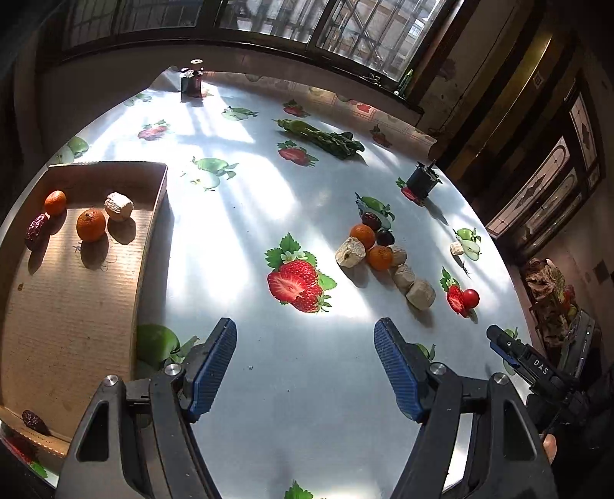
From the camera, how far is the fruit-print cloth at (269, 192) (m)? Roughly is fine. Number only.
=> 0.30
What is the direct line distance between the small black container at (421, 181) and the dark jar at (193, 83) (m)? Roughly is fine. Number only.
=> 0.61
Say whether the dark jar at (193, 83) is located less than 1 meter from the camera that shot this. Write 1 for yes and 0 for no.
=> 1
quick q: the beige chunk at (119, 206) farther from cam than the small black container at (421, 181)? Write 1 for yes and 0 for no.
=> 0
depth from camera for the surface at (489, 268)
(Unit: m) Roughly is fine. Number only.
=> 0.39
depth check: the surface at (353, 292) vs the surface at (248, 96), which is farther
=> surface at (248, 96)
